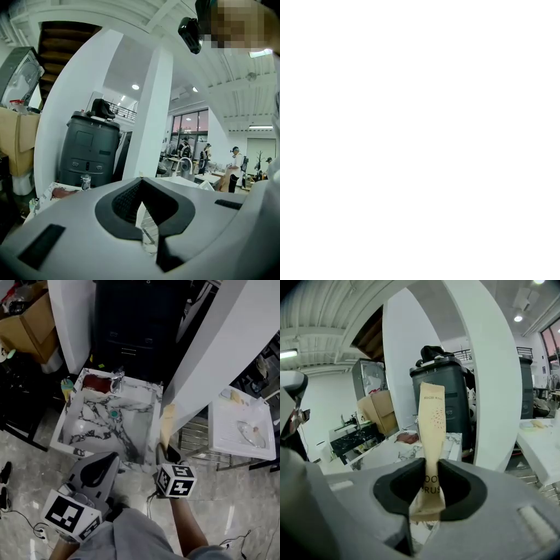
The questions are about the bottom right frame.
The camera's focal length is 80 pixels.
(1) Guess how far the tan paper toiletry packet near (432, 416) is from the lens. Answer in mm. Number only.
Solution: 117
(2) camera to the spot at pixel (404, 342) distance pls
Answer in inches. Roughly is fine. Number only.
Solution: 36
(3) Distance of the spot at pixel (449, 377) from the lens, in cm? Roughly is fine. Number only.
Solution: 63
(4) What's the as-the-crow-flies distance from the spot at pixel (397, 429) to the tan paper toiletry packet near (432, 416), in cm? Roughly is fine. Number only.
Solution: 102
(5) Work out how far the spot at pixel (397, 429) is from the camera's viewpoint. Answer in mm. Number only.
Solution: 1082
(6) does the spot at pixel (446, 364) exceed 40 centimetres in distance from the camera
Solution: yes
